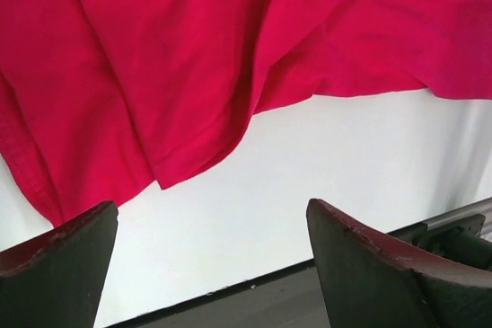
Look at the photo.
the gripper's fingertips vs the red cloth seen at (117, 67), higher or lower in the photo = lower
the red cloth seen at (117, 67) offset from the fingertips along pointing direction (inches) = 3.5
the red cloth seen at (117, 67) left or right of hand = left
